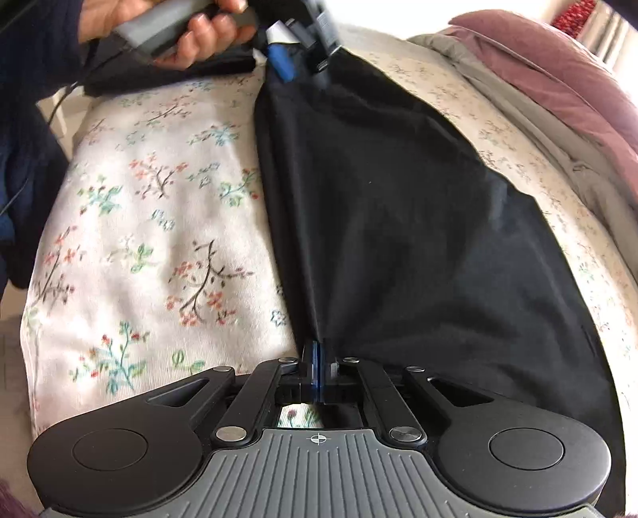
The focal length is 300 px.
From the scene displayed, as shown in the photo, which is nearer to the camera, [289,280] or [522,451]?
[522,451]

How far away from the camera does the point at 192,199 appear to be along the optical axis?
18.8cm

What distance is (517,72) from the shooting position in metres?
0.501

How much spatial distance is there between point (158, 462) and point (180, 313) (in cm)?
12.0

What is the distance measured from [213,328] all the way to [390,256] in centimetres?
12.0

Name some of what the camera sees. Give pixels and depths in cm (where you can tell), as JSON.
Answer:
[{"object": "dark sleeve", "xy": [23, 120]}, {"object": "pants", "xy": [399, 218], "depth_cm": 21.1}, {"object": "floral bedspread", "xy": [139, 239], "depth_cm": 16.4}]

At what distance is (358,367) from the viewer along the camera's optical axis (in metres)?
0.095

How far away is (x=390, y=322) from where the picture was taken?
171mm

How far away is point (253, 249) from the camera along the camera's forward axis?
0.180m

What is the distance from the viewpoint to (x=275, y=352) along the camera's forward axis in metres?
0.154

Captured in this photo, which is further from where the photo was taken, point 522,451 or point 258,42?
point 258,42

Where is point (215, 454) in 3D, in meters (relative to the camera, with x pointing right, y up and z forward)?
(-0.021, -0.036, 0.049)

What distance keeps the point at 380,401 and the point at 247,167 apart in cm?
19.8

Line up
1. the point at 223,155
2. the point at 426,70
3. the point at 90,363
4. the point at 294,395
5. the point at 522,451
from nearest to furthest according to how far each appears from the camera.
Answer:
the point at 522,451
the point at 294,395
the point at 90,363
the point at 223,155
the point at 426,70

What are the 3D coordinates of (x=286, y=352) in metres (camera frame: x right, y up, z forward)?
(-0.019, -0.041, 0.156)

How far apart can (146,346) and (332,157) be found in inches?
7.66

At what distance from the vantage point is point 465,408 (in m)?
0.062

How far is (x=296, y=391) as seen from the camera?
0.091m
